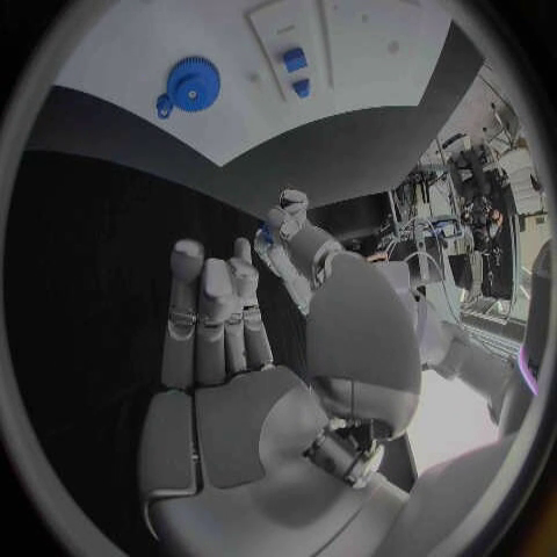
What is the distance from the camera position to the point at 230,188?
1.270 feet

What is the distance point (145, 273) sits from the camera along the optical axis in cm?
43.8

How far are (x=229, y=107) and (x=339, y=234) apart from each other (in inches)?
54.82

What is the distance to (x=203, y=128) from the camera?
0.181 m

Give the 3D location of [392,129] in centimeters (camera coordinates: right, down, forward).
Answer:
(24.0, -24.2, 20.5)

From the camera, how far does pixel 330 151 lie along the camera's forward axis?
29.5 cm

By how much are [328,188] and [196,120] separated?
45.1cm

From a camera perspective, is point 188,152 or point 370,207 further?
point 370,207

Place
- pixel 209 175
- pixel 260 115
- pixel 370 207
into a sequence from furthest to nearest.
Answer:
pixel 370 207 → pixel 209 175 → pixel 260 115

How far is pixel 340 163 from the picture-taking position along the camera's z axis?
34.2cm

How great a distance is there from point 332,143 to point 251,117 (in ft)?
0.586

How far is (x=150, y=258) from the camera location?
0.451m

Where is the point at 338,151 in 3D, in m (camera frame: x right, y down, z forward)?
(0.146, -0.232, 0.295)

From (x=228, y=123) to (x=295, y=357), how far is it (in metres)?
1.910

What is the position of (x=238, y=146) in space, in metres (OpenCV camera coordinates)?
(-0.066, -0.194, 0.244)

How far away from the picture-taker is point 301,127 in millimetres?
221

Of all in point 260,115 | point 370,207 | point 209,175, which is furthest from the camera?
point 370,207

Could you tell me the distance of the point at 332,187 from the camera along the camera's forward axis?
0.481 m

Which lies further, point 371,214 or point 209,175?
point 371,214

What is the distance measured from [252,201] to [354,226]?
45.70 inches

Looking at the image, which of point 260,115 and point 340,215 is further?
point 340,215

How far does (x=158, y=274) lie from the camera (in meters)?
0.490

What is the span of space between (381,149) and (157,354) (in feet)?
2.783
